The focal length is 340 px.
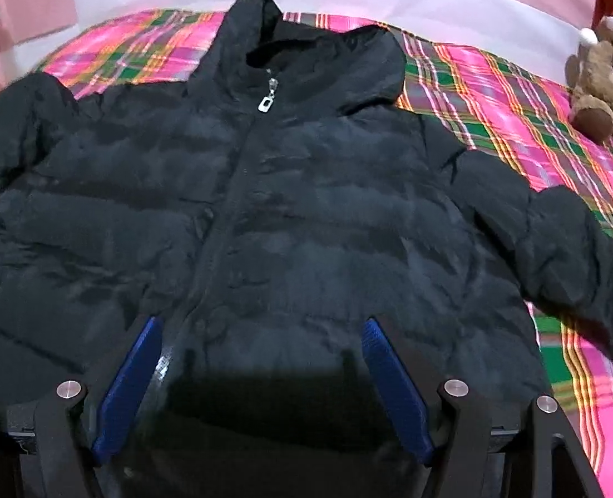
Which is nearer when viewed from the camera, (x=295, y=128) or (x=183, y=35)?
(x=295, y=128)

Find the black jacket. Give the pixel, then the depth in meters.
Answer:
(262, 203), 0.249 meters

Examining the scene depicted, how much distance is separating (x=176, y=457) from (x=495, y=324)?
0.204 metres

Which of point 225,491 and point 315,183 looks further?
point 315,183

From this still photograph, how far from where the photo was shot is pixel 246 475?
0.129 meters

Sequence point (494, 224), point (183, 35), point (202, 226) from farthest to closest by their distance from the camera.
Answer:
1. point (183, 35)
2. point (494, 224)
3. point (202, 226)

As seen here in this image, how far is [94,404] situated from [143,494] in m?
0.093

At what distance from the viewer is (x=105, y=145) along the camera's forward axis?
0.266m

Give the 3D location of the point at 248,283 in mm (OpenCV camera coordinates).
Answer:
(-34, 20, 199)

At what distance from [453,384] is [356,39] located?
47.9cm

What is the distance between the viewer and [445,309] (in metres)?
0.207

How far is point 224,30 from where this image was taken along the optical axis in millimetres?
378

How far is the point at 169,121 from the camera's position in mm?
306

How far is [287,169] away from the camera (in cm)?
27.7

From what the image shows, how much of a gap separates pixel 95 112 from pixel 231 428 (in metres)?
0.332

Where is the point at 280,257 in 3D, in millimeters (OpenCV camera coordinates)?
(-16, 6, 214)

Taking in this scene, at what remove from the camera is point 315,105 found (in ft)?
1.108

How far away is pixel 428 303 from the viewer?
208mm
